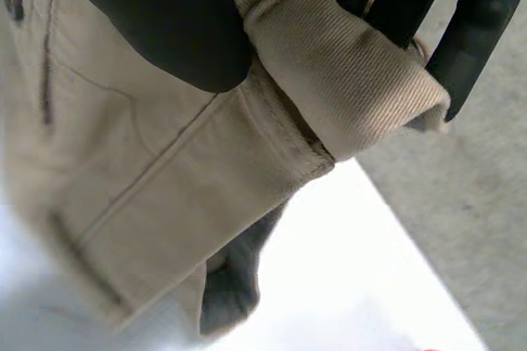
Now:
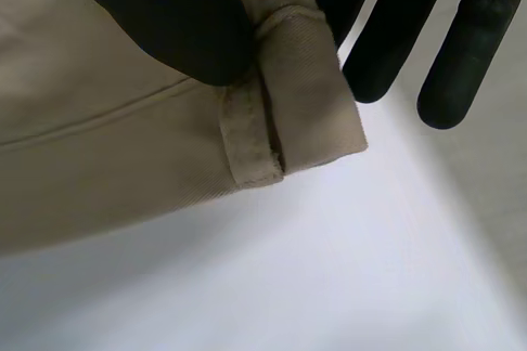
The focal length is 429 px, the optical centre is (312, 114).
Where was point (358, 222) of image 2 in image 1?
[306, 224]
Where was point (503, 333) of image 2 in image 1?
[439, 309]
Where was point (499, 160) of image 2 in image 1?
[424, 166]
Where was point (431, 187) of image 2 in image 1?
[371, 194]
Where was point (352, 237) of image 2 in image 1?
[302, 236]
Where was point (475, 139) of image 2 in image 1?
[403, 150]
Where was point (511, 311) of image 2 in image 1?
[447, 292]
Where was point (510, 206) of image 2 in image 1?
[436, 203]
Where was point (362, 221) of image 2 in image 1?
[310, 223]
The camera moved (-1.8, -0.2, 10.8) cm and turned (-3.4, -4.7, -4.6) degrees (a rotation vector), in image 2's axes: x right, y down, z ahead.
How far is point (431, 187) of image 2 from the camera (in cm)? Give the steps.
In image 1: (371, 194)
Lens distortion: small
With the camera's turn undone = (371, 194) rotated by (3.4, 4.7, 4.6) degrees = (401, 175)
Disparity in x = 401 − 431 = -30 px
Pixels from centre = 401 − 312 = 89 px
Depth = (focal length × move right − pixels from centre × move ahead) / disparity = (429 × (-1.8) − 89 × 10.8) / (-30) = (-772.2 − 961.2) / (-30) = -1733.4 / (-30) = 57.8 cm
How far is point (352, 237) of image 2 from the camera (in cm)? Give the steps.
In image 1: (302, 236)
Lens distortion: small
With the camera's turn undone = (302, 236) rotated by (3.4, 4.7, 4.6) degrees = (328, 209)
Disparity in y = 209 − 237 = -28 px
Pixels from centre = 209 − 114 = 95 px
Depth = (focal length × move down − pixels from centre × move ahead) / disparity = (429 × (-0.2) − 95 × 10.8) / (-28) = (-85.8 − 1026) / (-28) = -1111.8 / (-28) = 39.7 cm
